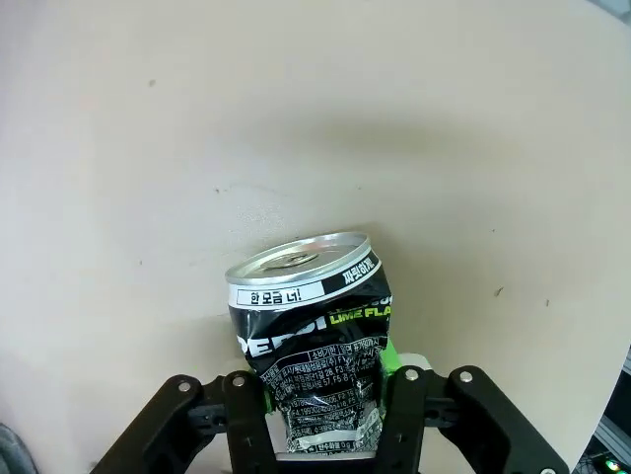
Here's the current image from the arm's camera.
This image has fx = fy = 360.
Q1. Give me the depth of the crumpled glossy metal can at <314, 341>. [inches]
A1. 4.3

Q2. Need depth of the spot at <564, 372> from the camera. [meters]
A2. 0.168

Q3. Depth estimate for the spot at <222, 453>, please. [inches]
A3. 7.0

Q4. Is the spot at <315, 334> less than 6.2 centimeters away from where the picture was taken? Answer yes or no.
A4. No.

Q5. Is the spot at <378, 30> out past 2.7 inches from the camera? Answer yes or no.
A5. Yes.

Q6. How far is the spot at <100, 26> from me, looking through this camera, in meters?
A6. 0.139

